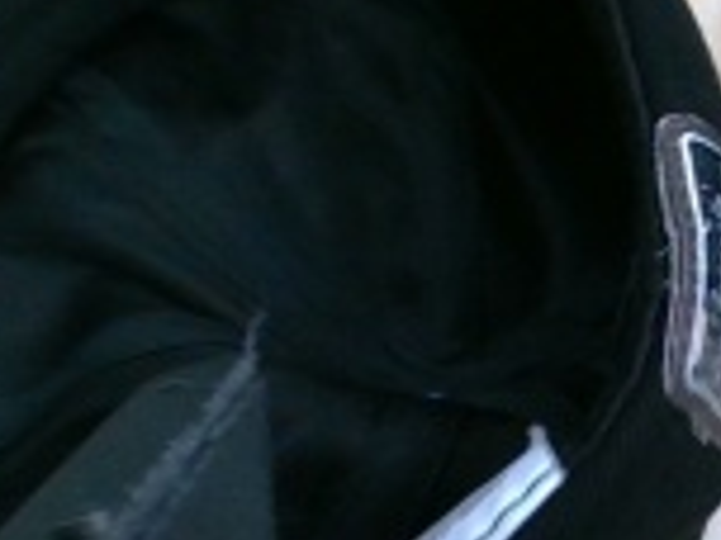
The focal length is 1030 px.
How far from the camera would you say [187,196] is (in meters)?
0.24

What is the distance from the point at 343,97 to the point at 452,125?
26 mm

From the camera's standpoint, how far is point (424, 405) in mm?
212

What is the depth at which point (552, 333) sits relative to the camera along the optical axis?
215 mm

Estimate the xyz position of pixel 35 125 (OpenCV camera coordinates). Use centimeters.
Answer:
(-6.9, -3.1, 24.0)

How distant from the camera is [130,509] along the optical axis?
0.07m

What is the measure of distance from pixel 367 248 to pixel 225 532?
5.84 inches

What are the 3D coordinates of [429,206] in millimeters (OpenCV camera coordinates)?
(16, -14, 233)

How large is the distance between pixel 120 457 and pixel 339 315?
14.7 cm

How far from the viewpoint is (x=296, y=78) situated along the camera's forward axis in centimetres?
24.2

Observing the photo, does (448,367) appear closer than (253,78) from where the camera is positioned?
Yes

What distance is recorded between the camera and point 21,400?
0.727ft

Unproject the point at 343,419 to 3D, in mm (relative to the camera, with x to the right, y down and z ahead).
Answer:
(-3, 31, 212)

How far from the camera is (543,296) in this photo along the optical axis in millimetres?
220

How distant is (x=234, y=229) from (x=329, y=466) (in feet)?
0.20

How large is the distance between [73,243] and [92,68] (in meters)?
0.04

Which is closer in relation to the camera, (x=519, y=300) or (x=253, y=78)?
(x=519, y=300)

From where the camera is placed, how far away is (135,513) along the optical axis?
0.242 ft

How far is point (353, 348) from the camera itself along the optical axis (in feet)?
0.73

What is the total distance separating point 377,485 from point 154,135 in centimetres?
9.4
